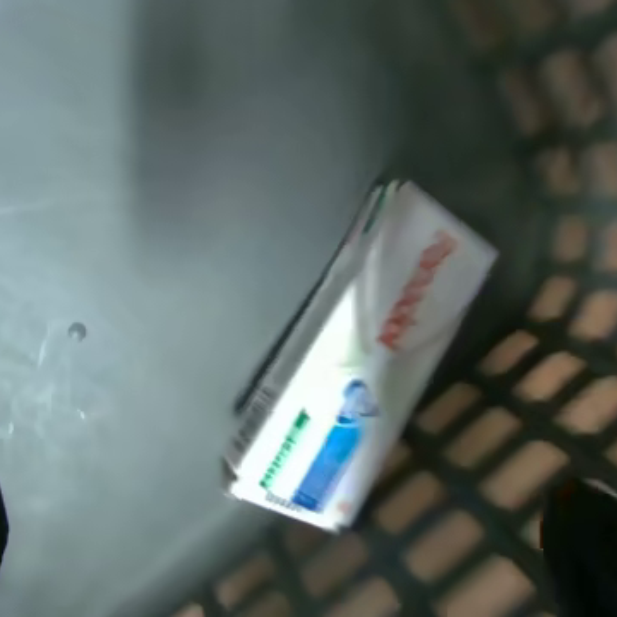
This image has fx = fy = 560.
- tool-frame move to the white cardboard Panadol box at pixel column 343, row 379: right: 1.0 in, down: 1.5 in and forward: 3.9 in
